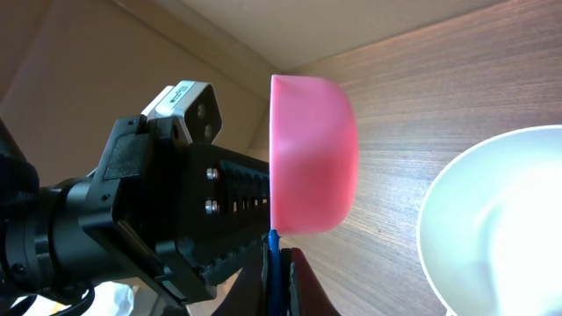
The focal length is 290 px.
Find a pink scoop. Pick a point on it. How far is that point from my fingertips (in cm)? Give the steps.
Where the fingertips would meet: pixel (277, 261), depth ≈ 9.5 cm
Pink scoop: pixel (313, 128), depth ≈ 9.0 cm
Forward = object depth − fingertip depth = 9.0 − 9.5 = -0.5 cm
Right of the fingertips ≈ 1.1 cm
Down from the fingertips ≈ -4.4 cm
Total distance = √(forward² + right² + down²) = √((-0.5)² + 1.1² + (-4.4)²) = 4.6 cm
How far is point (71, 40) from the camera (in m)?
0.67
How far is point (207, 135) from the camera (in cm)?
21.1
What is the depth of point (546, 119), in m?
0.31
